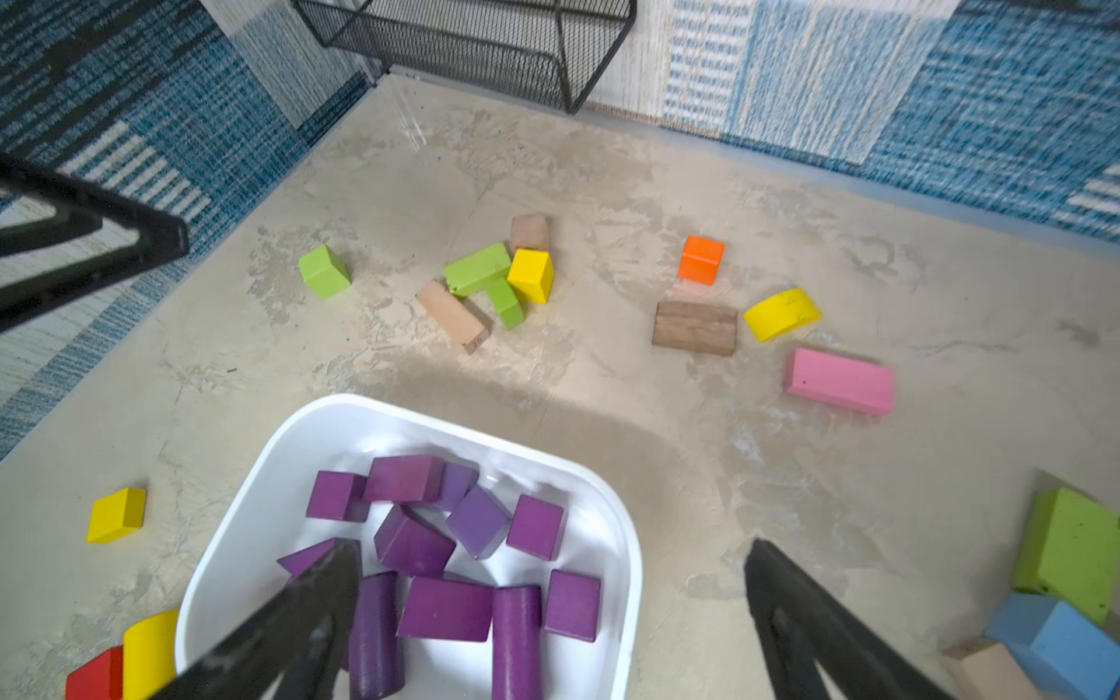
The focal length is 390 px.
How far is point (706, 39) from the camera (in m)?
0.359
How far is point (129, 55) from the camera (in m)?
0.391
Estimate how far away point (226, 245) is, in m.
0.445
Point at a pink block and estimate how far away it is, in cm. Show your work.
Pixel: (834, 380)
Endpoints: (836, 405), (847, 358)
Span in the image = √((847 − 836)² + (405 − 358)²) = 48 px
True span ≈ 3.2 cm
Distance from the camera = focal length × true span ÷ span in the image = 390 × 3.2 ÷ 48 = 26.0 cm
